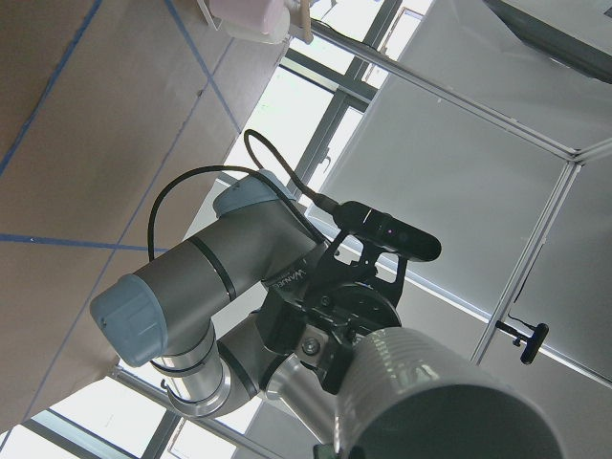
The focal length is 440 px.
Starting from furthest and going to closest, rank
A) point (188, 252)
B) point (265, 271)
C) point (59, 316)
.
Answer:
point (59, 316) > point (265, 271) > point (188, 252)

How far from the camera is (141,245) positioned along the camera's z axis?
40.23 inches

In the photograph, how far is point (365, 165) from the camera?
2.602 m

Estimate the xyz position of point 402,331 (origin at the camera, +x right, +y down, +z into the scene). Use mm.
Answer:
(45, 46, 207)

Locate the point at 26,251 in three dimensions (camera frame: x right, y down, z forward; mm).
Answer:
(-396, 28, 627)

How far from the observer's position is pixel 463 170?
257.8 centimetres

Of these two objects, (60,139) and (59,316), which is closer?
(60,139)

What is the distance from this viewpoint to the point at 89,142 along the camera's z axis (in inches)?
25.32

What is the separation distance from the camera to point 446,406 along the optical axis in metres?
0.192

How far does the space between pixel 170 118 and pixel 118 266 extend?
0.344 m

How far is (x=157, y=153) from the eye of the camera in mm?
871

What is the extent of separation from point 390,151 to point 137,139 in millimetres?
2017

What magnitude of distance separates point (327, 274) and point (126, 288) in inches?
7.19

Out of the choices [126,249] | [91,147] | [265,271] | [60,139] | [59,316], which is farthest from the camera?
[126,249]

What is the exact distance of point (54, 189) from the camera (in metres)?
0.620

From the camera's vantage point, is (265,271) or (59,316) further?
(59,316)

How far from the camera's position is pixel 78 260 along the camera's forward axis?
78.2cm

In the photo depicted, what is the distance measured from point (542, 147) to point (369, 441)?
1.339m

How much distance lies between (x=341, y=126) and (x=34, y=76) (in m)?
2.392

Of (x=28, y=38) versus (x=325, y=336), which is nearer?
(x=325, y=336)

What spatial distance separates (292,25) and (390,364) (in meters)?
0.747

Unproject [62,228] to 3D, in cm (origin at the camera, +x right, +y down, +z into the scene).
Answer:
(-37.7, -0.6, 68.7)

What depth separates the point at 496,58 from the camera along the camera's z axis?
2745 mm
